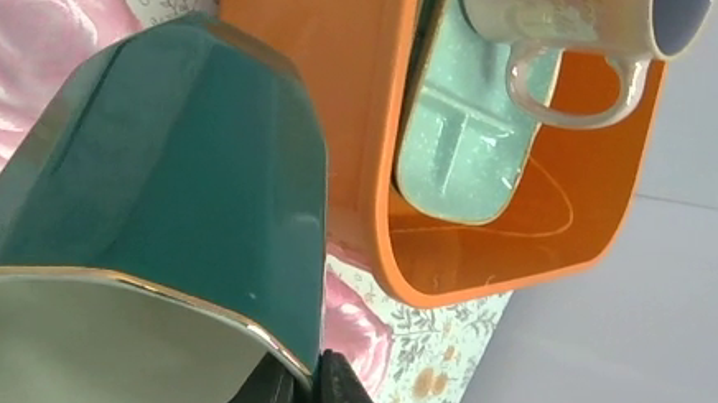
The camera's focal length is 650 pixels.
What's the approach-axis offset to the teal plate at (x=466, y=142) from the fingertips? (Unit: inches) About 10 inches
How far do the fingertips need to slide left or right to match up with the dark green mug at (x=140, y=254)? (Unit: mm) 31 millimeters left
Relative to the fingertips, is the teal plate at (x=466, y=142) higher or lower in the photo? Higher
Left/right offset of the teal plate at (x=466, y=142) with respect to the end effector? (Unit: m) 0.10 meters right
